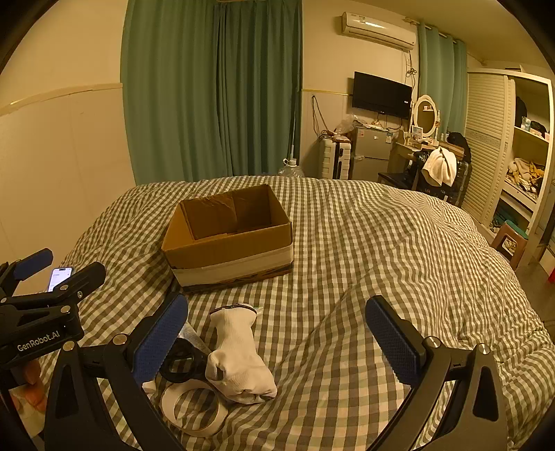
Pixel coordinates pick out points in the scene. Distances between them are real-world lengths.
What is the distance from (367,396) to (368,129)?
2.239m

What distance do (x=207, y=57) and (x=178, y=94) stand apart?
585mm

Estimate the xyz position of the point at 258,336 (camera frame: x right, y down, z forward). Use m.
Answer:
(-0.029, 0.164, 0.304)

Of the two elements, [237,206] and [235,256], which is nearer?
[235,256]

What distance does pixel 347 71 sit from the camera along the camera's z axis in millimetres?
1716

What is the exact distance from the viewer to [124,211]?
0.582 metres

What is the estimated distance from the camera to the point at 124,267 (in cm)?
34.8

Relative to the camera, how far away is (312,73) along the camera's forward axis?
71.33 inches

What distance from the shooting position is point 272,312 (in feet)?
1.124

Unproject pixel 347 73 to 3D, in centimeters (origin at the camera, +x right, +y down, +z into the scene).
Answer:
(76.9, -171.8, 172.5)

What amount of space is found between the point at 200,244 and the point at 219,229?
0.663 ft

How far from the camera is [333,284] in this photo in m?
0.369

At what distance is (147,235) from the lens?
0.460 m

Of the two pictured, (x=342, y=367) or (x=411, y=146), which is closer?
(x=342, y=367)

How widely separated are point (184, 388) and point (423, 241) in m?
0.519

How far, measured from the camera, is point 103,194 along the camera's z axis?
708mm

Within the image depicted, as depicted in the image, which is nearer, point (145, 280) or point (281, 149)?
point (145, 280)
